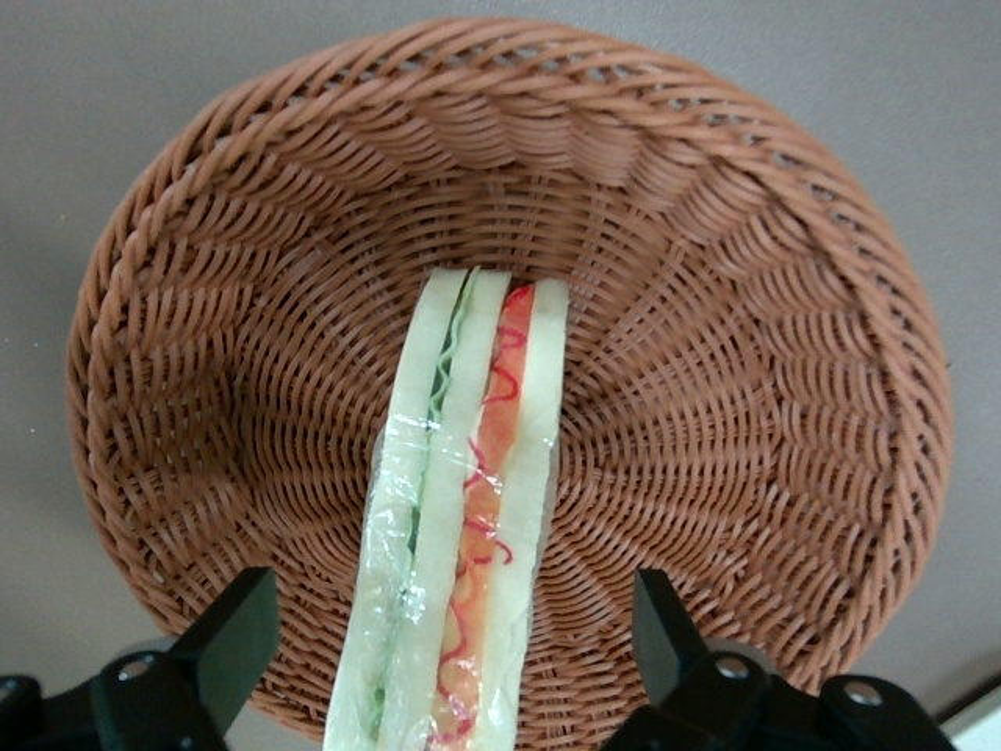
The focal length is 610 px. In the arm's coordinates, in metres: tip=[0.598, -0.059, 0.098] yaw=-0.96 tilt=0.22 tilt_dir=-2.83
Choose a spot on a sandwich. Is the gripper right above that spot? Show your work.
Sandwich: pixel (460, 517)
Going straight down, the gripper lands at: (459, 577)
Error right in the image ≈ -0.001 m
Error up in the image ≈ 0.014 m
Image right, in the arm's axes = (cos(yaw), sin(yaw)) = (cos(-0.96), sin(-0.96)) = (0.574, -0.819)
Image up, in the arm's axes = (-sin(yaw), cos(yaw)) = (0.819, 0.574)
Move = error right × image right + error up × image up = -0.001 × (0.574, -0.819) + 0.014 × (0.819, 0.574) = (0.011, 0.009) m
New position = tip + move = (0.598, -0.059) + (0.011, 0.009) = (0.609, -0.050) m
Distance to move = √(0.011² + 0.009²) = 0.014 m
Lined up (within 0.02 m)? 0.014 < 0.02, so yes
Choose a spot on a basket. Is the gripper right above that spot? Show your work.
Basket: pixel (735, 360)
Going straight down, the gripper lands at: (459, 577)
Error right in the image ≈ 0.092 m
Error up in the image ≈ 0.035 m
Image right, in the arm's axes = (cos(yaw), sin(yaw)) = (cos(-0.96), sin(-0.96)) = (0.574, -0.819)
Image up, in the arm's axes = (-sin(yaw), cos(yaw)) = (0.819, 0.574)
Move = error right × image right + error up × image up = 0.092 × (0.574, -0.819) + 0.035 × (0.819, 0.574) = (0.081, -0.055) m
New position = tip + move = (0.598, -0.059) + (0.081, -0.055) = (0.679, -0.114) m
Distance to move = √(0.081² + (-0.055)²) = 0.098 m
Lined up (within 0.02 m)? 0.098 ≥ 0.02, so no
